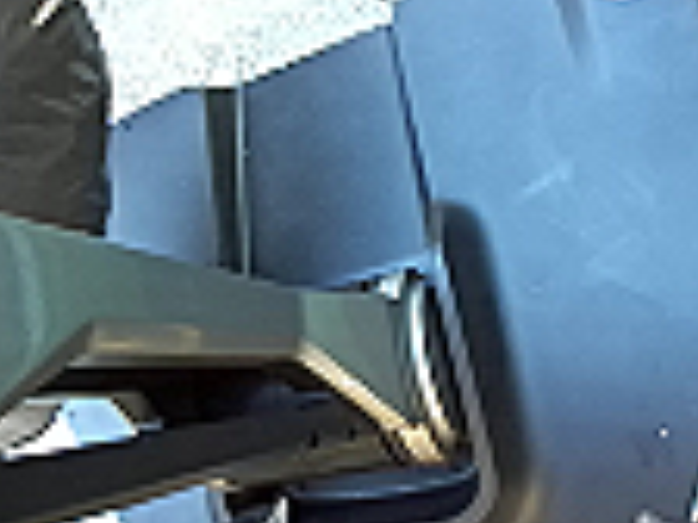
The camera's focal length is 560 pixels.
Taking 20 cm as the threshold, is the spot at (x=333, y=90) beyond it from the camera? Yes.
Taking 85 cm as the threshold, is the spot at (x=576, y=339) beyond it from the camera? No.
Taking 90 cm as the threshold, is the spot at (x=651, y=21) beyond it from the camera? No.
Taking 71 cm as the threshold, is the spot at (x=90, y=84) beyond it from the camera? No.
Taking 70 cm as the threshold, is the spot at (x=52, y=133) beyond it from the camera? No.
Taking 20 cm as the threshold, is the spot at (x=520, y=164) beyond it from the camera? Yes.
